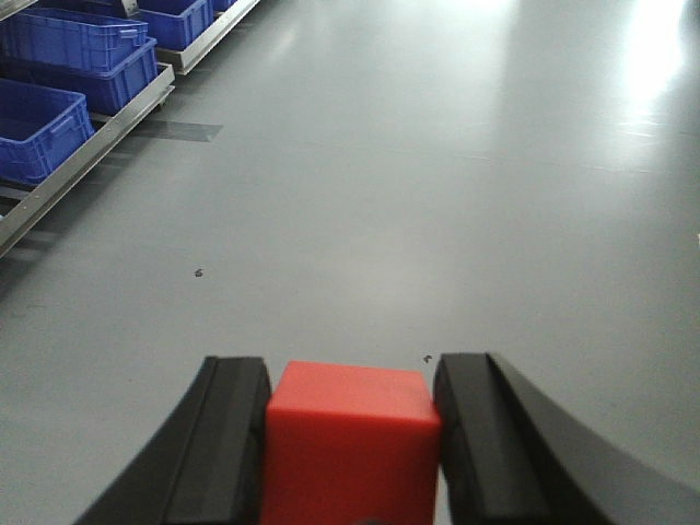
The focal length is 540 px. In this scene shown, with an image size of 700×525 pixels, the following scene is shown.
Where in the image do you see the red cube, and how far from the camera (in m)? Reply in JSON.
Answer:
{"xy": [348, 443], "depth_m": 0.106}

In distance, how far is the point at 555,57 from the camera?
95.05 inches

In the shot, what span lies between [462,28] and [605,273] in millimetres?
1753

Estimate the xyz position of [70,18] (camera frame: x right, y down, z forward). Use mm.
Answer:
(-1073, -853, 2063)

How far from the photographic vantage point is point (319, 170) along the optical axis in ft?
6.516

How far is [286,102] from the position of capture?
7.882ft

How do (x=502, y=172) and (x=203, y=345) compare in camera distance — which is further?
(x=502, y=172)

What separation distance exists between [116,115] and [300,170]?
72.1 centimetres

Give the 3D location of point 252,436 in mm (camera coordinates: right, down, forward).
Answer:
(-18, 35, 97)

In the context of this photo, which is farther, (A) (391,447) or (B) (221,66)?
(B) (221,66)

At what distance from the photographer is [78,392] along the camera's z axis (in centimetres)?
137.3

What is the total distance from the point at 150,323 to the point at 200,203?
1.763 ft

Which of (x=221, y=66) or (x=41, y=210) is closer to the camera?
(x=41, y=210)

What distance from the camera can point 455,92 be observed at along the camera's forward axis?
90.46 inches

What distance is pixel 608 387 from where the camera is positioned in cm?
121.9

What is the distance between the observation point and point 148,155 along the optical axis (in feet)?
7.181

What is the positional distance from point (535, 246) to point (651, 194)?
0.430 m

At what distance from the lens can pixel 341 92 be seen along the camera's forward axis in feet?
7.918
